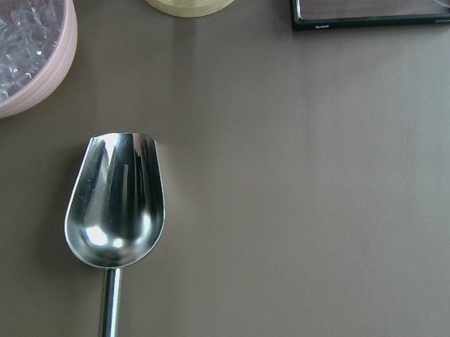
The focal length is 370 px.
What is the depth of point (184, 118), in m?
0.424
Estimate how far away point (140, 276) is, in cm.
40.1
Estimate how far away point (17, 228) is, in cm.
40.0
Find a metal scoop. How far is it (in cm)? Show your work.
Pixel: (116, 210)
Edge pixels: (65, 229), (144, 255)
Size in the image = sqrt((144 - 65)^2 + (255 - 229)^2) = 83 px
Physical size: about 8.2 cm
Depth = focal length * physical size / size in the image = 370 * 8.2 / 83 = 36.6 cm
